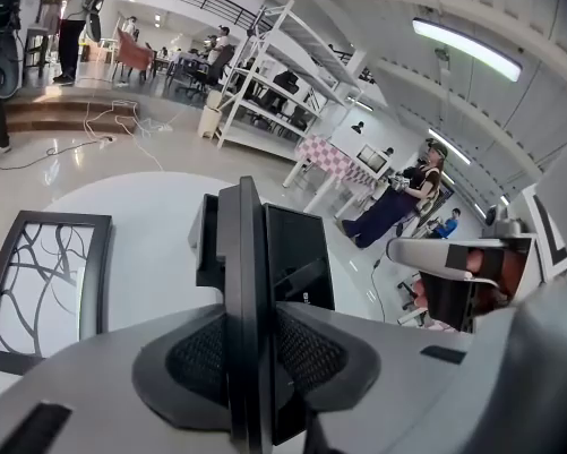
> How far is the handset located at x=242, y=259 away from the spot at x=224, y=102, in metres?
around 2.60 m
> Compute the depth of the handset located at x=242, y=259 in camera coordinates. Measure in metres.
around 0.09 m
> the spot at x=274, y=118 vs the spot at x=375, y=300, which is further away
the spot at x=274, y=118
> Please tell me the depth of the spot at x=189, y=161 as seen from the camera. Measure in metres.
around 1.38 m
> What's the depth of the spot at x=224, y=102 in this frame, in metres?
around 1.90 m
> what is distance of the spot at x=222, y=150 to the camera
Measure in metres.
around 1.94 m
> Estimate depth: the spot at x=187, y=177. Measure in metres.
around 0.25 m
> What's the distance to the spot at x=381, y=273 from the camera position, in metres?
around 2.19 m
